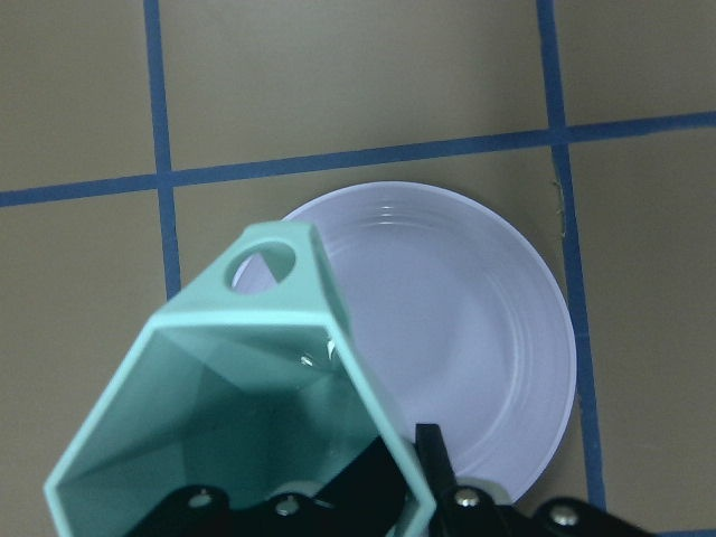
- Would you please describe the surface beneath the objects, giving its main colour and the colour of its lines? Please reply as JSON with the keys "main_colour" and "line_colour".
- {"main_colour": "beige", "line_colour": "blue"}
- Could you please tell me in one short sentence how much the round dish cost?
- I can't tell what the dish cost from this photo.
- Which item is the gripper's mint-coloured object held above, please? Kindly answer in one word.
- Plate
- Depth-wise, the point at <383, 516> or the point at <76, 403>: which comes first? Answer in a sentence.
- That's the point at <383, 516>.
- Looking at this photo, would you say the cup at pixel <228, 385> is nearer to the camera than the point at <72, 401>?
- yes
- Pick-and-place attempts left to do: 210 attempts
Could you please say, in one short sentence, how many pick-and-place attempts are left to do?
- There are 210 attempts left to do.
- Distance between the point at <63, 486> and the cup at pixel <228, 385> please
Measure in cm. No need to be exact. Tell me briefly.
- Approximately 7 cm.
